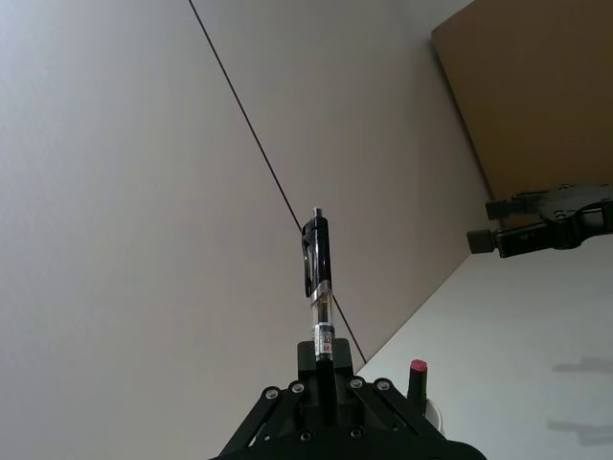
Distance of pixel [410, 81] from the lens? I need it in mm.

~831mm

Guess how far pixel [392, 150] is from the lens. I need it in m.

~0.759m

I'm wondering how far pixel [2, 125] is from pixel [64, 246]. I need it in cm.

~14.4cm

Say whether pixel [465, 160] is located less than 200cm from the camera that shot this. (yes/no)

yes

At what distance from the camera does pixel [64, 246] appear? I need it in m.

~0.413m

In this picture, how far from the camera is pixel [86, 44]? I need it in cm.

~46.2cm

